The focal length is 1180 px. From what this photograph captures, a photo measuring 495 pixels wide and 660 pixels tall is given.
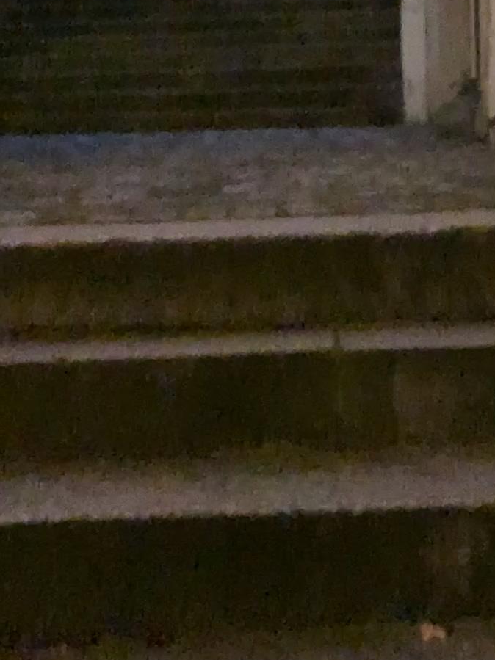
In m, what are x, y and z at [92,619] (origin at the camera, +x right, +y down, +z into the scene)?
(-0.20, 0.37, 1.53)

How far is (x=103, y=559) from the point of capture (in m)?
1.53

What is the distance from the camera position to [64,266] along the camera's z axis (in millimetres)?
2142

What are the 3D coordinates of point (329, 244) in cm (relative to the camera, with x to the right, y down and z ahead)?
(15, -15, 211)

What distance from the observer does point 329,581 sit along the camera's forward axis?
1.51 m

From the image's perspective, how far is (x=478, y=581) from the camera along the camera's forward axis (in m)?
1.49

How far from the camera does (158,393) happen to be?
1.81 meters

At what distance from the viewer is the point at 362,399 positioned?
70.5 inches

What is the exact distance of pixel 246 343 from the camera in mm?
1847

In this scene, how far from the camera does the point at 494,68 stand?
485 centimetres

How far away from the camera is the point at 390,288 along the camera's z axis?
81.2 inches
